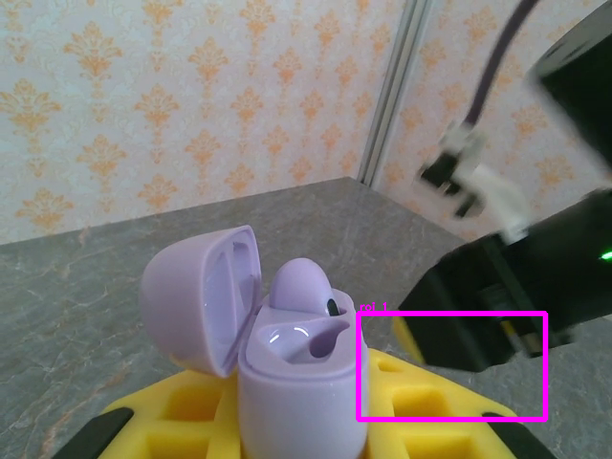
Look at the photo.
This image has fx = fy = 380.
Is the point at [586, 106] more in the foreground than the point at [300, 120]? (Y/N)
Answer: Y
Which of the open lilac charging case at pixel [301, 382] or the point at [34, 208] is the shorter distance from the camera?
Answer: The open lilac charging case at pixel [301, 382]
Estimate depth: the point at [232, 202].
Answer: 64.4 cm
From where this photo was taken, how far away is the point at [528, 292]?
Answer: 19.0 cm
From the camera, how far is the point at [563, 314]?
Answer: 18.4 cm
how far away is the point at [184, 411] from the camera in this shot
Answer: 7.0 cm
